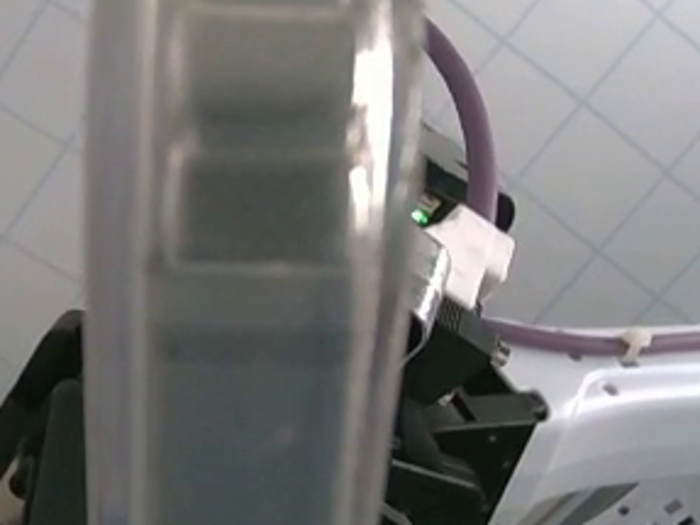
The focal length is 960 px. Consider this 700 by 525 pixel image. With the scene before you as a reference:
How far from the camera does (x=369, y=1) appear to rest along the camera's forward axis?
58 millimetres

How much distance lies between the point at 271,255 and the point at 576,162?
0.710 metres

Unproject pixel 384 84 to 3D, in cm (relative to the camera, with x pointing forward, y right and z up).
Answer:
(5.8, 0.2, 1.0)

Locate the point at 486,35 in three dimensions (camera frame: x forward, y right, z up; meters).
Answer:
(0.689, 0.091, 0.156)

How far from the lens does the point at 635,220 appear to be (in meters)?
0.771

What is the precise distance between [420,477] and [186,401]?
26.6 cm

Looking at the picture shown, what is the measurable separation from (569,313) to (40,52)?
45.4 centimetres

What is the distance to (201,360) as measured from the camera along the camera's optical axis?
57mm

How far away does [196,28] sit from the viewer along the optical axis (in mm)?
55

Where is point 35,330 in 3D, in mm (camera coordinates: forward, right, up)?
(717, -244, -53)

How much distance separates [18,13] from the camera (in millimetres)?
620

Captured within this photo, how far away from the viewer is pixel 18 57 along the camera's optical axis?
24.85 inches

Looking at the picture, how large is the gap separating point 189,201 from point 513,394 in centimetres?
31.5

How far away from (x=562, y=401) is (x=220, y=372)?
327mm

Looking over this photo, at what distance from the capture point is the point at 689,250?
79.0cm

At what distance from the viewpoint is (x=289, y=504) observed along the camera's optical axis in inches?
2.37

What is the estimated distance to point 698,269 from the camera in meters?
0.799

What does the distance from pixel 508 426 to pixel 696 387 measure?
104mm
